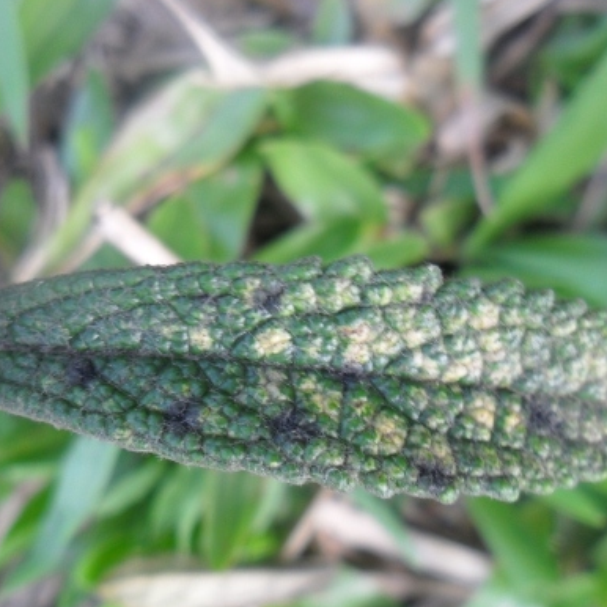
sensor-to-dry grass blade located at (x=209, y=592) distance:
13.0 cm
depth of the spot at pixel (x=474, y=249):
13.3 cm
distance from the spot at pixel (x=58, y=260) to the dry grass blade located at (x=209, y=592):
3.7 cm
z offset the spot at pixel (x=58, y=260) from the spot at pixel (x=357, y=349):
4.9 cm
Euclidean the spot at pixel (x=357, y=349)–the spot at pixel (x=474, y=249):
5.5 cm
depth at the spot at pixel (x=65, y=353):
8.4 cm
